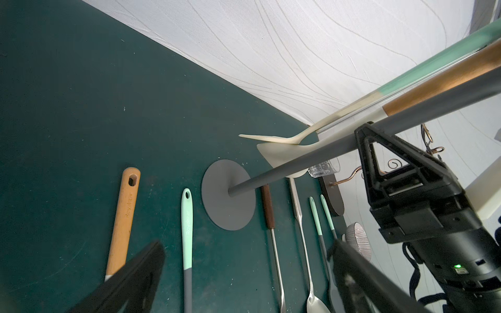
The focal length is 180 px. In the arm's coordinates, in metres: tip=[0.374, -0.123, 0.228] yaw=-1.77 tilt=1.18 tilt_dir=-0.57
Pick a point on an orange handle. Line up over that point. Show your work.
Orange handle: pixel (127, 196)
Spot straight below the gripper: (140, 263)
Gap right in the picture ≈ -0.042 m
Gap up in the picture ≈ 0.072 m
Picture right, in the arm's axes = (cos(yaw), sin(yaw)) = (cos(-1.77), sin(-1.77)) = (-0.198, -0.980)
Picture up, in the arm's axes = (-sin(yaw), cos(yaw)) = (0.980, -0.198)
Move = gap right × picture right + gap up × picture up = -0.042 × (-0.198, -0.980) + 0.072 × (0.980, -0.198) = (0.079, 0.027) m
New position = tip + move = (0.374, -0.123) + (0.079, 0.027) = (0.453, -0.096) m
Length of the move = √(0.079² + 0.027²) = 0.083 m
Lined up before the move (within 0.02 m)? 0.083 ≥ 0.02, so no
